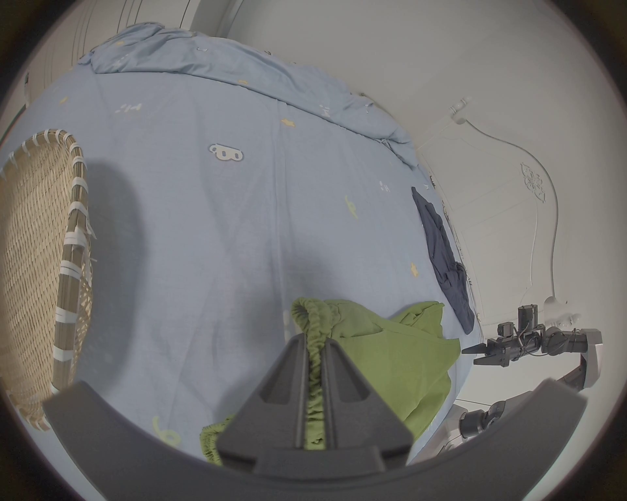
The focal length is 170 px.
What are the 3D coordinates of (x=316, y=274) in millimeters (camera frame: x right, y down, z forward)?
(2, 32, 220)

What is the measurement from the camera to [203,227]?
0.16 meters

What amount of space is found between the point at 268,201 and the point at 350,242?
14.6 centimetres

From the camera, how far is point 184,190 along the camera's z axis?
0.16 m

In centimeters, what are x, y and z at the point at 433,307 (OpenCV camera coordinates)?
(26.9, 12.9, 32.1)

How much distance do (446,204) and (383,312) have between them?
0.97 meters

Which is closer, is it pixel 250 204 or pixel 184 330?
pixel 184 330

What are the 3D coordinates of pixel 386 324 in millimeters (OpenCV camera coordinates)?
(101, 104, 216)

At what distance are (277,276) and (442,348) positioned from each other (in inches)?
14.84

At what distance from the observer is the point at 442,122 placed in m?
0.81

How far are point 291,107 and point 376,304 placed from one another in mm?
499

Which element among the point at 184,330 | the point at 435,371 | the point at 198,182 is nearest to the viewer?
the point at 184,330

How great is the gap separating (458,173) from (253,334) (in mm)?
1238

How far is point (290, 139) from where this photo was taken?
0.30 m

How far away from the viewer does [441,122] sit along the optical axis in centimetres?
81.4

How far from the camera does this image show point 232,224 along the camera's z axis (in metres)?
0.18

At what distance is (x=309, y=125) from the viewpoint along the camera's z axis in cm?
36.0

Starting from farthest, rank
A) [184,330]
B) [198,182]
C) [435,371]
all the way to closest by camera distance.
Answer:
1. [435,371]
2. [198,182]
3. [184,330]

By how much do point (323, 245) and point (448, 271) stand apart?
528 millimetres

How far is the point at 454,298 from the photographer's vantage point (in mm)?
448

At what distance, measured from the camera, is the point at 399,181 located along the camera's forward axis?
0.55m

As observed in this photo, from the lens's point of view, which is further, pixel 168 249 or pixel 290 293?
pixel 290 293
